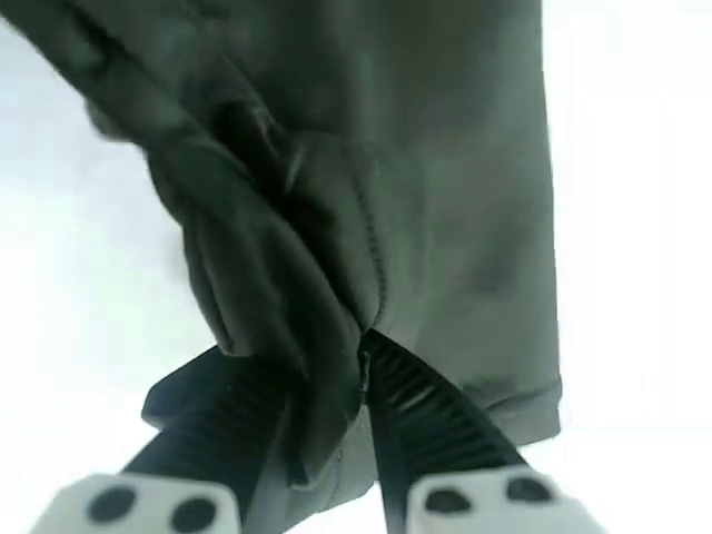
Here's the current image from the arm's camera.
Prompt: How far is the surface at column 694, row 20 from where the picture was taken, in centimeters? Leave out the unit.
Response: 17.0

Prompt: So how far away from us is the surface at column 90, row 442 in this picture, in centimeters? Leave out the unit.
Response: 17.8

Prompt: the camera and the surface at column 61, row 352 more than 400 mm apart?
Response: no

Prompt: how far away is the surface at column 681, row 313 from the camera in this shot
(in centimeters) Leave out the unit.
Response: 22.1

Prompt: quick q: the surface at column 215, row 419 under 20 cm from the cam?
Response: yes

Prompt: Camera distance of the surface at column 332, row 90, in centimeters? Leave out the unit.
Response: 13.7

